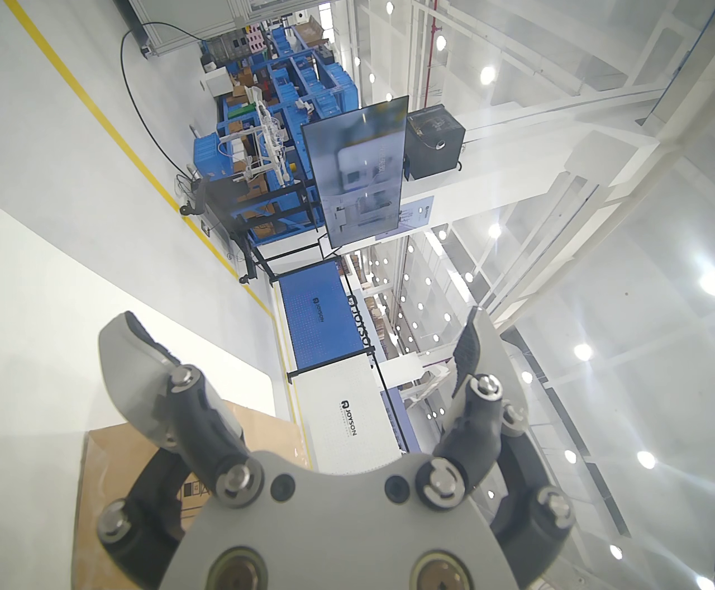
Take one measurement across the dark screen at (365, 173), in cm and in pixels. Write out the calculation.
True span: about 80.2 cm
Edge pixels: (316, 186), (403, 164)
Span in the image = sqrt((403 - 316)^2 + (186 - 164)^2) = 90 px
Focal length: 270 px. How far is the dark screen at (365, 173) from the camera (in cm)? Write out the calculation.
Distance from the camera = focal length * true span / span in the image = 270 * 80.2 / 90 = 240.6 cm
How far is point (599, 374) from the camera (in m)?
4.510
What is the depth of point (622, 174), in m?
3.294
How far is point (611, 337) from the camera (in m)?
4.249
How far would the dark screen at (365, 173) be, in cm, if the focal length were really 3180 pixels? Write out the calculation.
Distance from the camera = focal length * true span / span in the image = 3180 * 80.2 / 90 = 2833.7 cm
